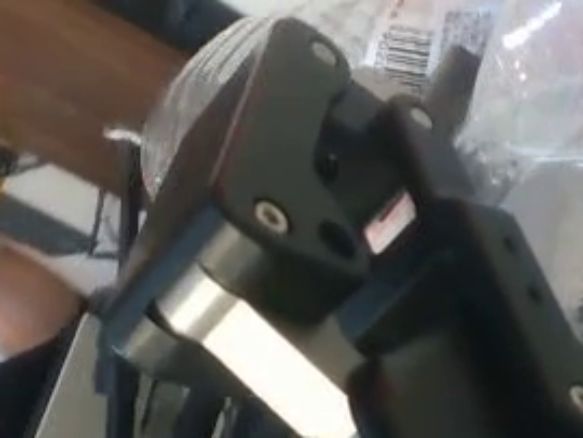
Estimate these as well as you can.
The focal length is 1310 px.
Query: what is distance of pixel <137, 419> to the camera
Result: 1093 millimetres
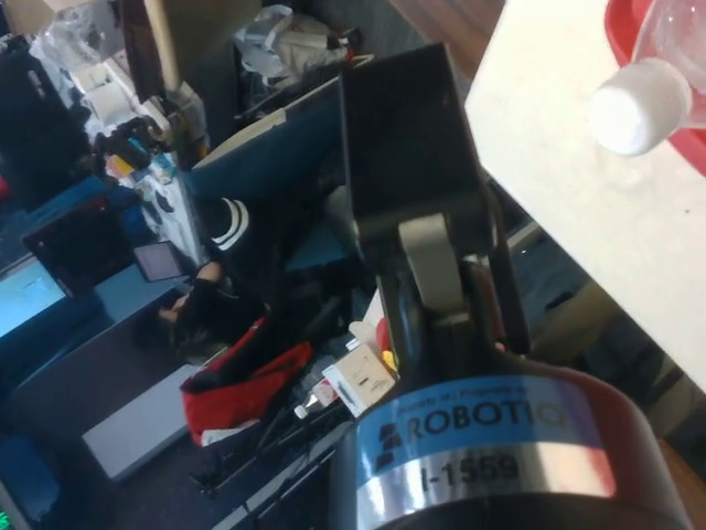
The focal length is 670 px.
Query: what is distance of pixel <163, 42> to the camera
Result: 1603 millimetres
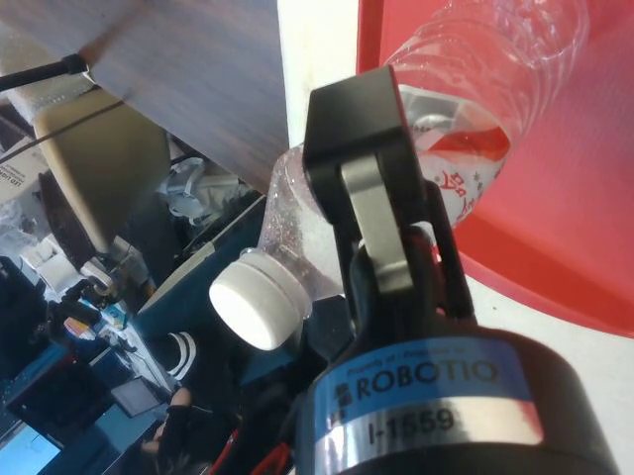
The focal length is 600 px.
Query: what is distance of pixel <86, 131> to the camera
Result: 1575 millimetres
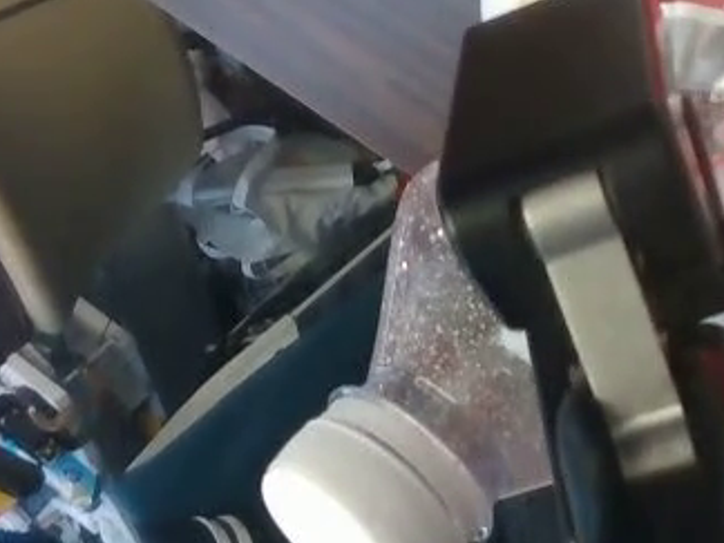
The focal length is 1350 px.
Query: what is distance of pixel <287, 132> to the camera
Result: 2383 millimetres
